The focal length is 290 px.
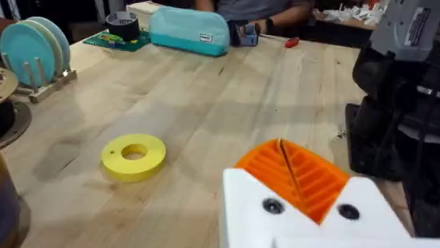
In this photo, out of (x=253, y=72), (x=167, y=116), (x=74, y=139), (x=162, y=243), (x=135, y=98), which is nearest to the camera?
(x=162, y=243)

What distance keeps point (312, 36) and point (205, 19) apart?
104.4 centimetres

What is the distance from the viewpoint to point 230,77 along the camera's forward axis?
67.6cm

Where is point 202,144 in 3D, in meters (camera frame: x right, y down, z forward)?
(-0.028, 0.032, 0.460)

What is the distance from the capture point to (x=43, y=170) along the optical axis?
38.7cm

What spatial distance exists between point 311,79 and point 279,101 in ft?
0.485

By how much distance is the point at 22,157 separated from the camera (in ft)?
1.328

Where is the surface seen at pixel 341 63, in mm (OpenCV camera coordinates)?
(322, -161, 792)

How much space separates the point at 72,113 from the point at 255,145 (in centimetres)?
32.6

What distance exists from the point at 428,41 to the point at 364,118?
0.458 feet

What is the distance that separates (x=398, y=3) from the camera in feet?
1.210

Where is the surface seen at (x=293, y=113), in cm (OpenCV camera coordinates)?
(14.1, -2.1, 56.1)

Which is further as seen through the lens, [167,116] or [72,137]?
[167,116]

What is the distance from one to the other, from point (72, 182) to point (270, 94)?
412 mm

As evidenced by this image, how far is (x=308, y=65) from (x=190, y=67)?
0.304 metres

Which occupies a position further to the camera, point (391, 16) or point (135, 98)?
point (135, 98)

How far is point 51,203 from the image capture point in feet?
1.122

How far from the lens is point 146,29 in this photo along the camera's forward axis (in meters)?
0.902

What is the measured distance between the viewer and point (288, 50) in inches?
33.50

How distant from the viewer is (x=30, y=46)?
529mm

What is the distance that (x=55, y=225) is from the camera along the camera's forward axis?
31.7 cm

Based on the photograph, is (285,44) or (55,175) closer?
(55,175)

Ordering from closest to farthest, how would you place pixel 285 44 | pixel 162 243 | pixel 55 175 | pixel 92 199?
pixel 162 243 → pixel 92 199 → pixel 55 175 → pixel 285 44
